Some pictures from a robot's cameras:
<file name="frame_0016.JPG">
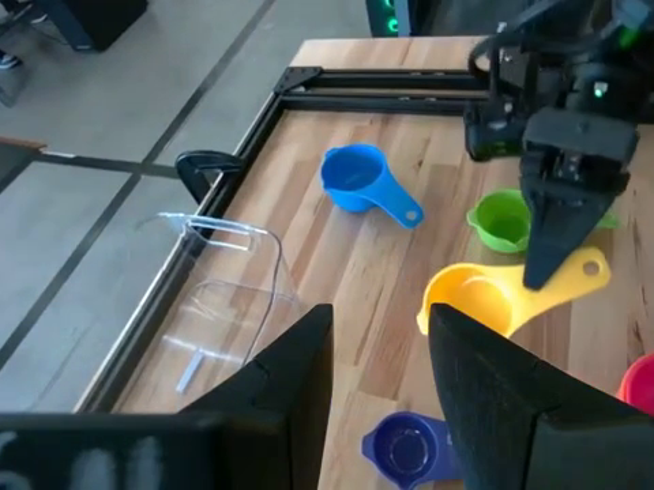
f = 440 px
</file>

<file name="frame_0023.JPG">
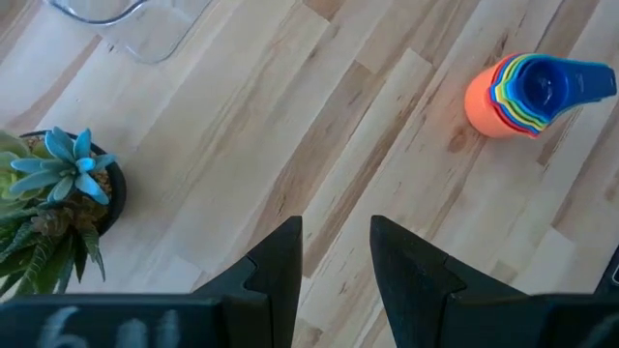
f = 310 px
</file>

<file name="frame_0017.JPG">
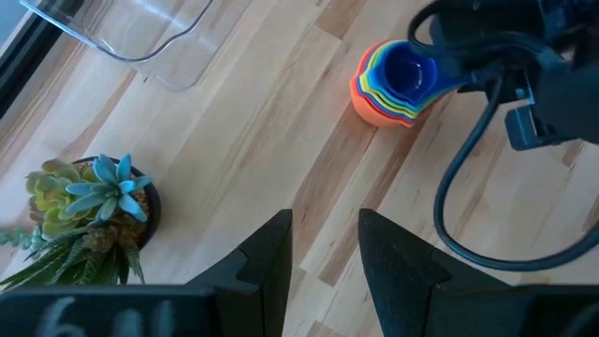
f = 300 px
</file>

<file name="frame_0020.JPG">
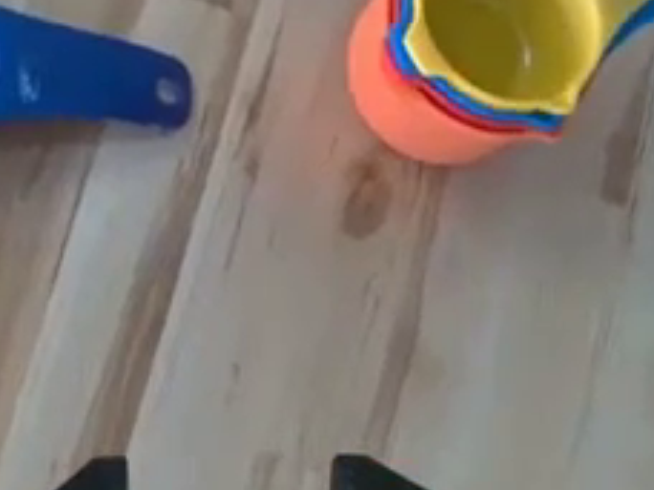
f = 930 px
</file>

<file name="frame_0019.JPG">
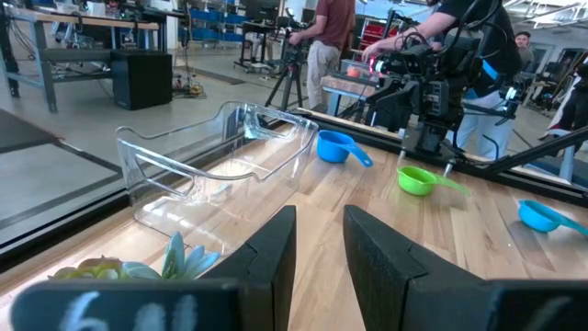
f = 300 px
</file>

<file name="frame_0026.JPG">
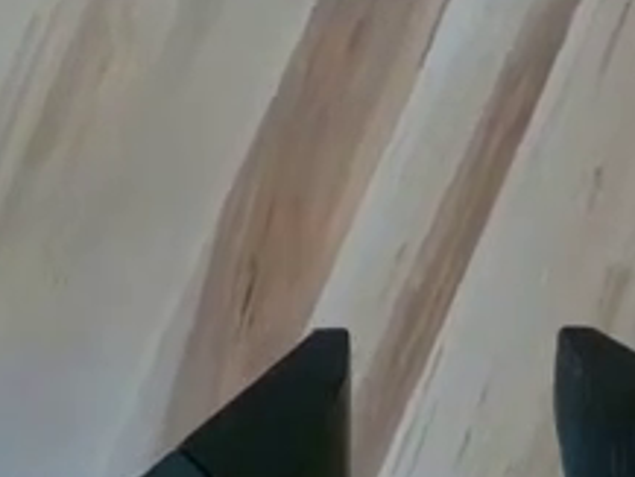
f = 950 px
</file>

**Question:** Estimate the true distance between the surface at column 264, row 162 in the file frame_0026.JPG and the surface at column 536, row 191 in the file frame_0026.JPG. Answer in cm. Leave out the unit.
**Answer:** 9.9

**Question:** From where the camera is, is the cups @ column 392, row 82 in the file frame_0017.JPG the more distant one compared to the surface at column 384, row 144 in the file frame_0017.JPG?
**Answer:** Nope

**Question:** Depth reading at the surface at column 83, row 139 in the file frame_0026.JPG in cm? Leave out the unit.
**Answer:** 33.7

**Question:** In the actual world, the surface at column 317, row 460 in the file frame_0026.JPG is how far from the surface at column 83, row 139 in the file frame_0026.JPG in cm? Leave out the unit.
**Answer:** 27.7

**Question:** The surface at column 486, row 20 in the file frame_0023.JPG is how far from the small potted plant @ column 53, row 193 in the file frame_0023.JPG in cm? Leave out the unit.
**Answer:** 46.6

